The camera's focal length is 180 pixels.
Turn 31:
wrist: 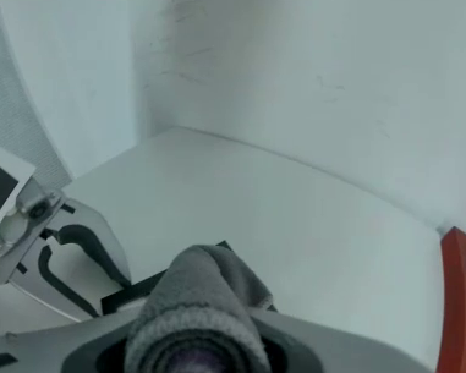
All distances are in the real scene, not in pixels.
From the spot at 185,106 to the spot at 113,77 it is 40 cm.
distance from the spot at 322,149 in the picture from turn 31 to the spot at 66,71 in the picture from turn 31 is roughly 128 cm
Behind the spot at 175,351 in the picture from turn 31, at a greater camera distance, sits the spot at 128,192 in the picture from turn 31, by 25 cm.
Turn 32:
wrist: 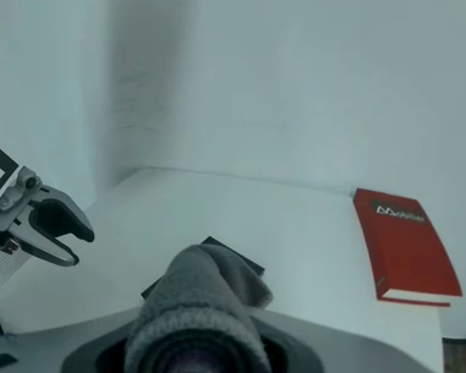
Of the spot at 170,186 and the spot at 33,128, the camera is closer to the spot at 170,186.
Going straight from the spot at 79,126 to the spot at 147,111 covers 38 cm.
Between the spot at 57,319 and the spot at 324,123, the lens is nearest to the spot at 57,319.
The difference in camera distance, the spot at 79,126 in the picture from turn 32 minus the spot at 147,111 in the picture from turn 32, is 10 cm.
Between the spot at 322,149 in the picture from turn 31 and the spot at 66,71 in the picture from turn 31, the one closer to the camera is the spot at 322,149 in the picture from turn 31.
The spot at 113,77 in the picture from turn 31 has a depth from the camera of 58 cm.
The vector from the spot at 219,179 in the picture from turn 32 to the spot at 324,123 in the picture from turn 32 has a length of 29 cm.
